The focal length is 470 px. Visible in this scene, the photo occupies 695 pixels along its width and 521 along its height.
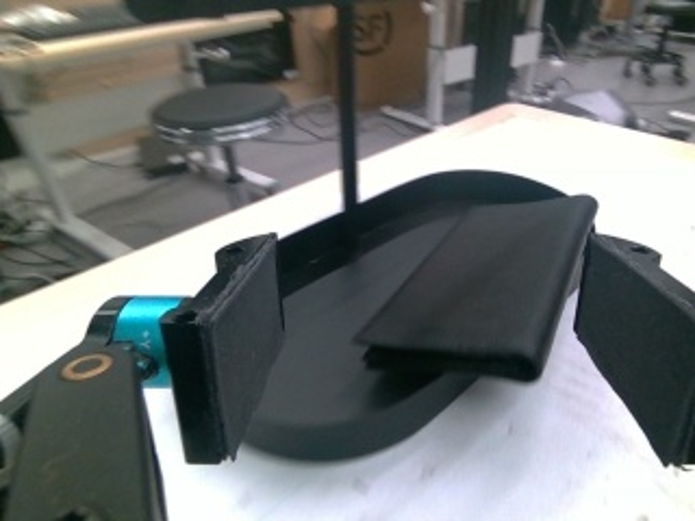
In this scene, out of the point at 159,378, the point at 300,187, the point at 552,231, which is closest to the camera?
the point at 159,378

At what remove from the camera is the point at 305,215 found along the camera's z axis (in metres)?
0.442

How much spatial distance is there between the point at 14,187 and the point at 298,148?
113.7 cm

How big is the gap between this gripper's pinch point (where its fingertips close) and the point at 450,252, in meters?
0.194

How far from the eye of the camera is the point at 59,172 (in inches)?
83.07

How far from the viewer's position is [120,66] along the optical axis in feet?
5.258

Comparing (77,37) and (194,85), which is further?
(194,85)

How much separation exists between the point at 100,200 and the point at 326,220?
1801 mm

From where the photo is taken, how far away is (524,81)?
2.567 meters

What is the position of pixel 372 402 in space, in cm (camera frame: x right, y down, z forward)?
(1.4, 7.4, 24.6)

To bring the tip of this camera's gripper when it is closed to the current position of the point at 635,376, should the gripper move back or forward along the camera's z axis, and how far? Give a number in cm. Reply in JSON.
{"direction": "back", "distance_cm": 2.9}

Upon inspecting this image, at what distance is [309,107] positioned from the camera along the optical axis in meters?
2.671

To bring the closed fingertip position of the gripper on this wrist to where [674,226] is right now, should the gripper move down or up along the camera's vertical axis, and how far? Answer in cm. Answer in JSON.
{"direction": "up", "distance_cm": 3.5}

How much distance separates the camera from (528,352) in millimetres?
191

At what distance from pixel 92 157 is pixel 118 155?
4.19 inches

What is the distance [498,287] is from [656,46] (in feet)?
11.715

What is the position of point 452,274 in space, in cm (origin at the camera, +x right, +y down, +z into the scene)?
(6.2, 0.8, 27.2)

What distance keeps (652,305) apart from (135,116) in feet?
5.994

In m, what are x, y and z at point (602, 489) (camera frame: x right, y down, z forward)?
(0.112, 0.101, 0.197)

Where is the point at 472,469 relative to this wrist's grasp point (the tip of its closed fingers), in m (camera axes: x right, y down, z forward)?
(0.038, 0.089, 0.099)

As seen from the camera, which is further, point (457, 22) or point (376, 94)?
point (376, 94)

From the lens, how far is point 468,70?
2.137m

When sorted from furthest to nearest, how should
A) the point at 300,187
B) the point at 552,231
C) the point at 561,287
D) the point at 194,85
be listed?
the point at 194,85
the point at 300,187
the point at 552,231
the point at 561,287

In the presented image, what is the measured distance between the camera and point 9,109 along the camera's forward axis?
1407 millimetres

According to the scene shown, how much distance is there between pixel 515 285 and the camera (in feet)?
0.782

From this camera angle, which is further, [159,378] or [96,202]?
[96,202]

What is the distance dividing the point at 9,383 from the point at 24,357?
0.069ft
